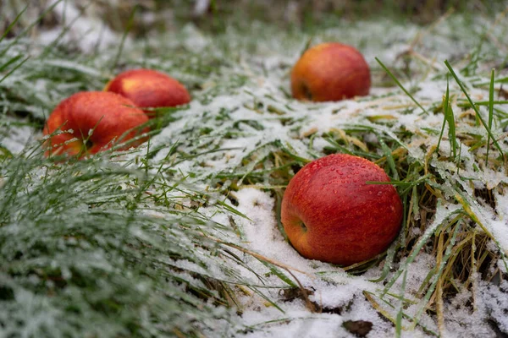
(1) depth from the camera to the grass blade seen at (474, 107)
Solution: I'd say 43.5 cm.
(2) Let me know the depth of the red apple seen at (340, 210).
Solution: It's about 42.6 cm away.
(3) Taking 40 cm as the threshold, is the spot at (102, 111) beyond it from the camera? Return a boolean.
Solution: True
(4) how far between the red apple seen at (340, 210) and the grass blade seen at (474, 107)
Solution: It's about 10.8 cm.
